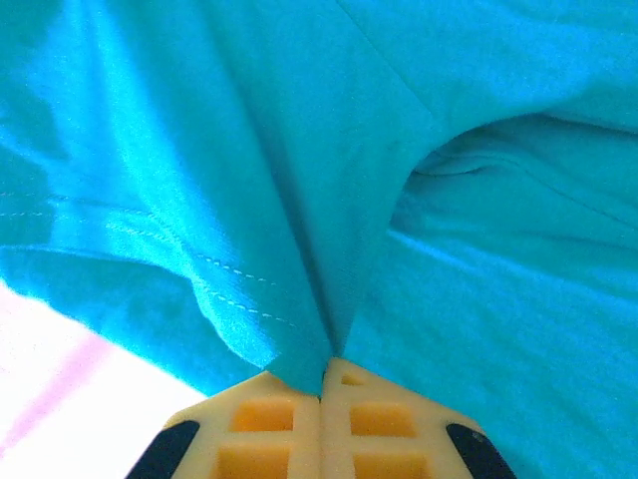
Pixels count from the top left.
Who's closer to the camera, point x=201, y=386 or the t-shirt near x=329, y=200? the t-shirt near x=329, y=200
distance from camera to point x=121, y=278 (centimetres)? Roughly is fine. about 14 cm
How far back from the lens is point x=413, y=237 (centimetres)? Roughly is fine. about 11 cm
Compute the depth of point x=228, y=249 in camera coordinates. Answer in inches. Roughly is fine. about 3 in
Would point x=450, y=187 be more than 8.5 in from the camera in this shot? no
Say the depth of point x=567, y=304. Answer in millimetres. about 103 mm
